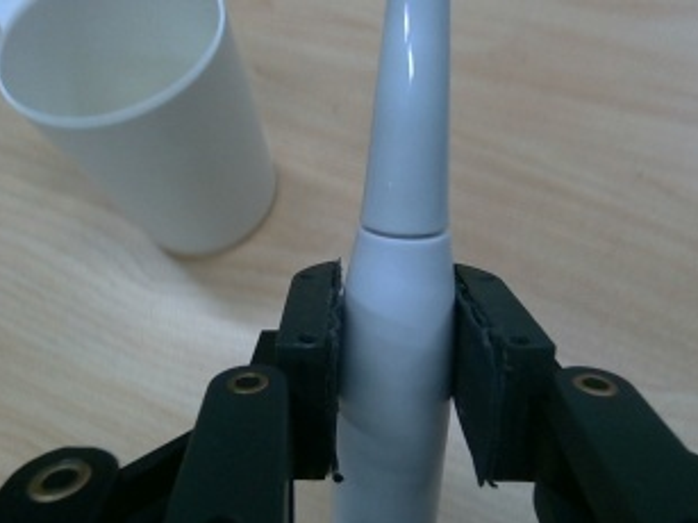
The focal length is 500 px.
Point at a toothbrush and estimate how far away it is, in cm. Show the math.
Location: (396, 342)
Opposite edges: (349, 270), (451, 275)
Span in pixels = sqrt((451 - 349)**2 + (275 - 270)**2) = 102 px
Real span ~ 1.8 cm
Distance from the camera = focal length * real span / span in pixels = 500 * 1.8 / 102 = 8.8 cm
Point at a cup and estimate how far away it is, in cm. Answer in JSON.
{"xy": [119, 73], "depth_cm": 20.0}
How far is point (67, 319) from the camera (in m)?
0.226
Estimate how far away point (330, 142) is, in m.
0.254
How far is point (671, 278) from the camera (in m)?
0.208
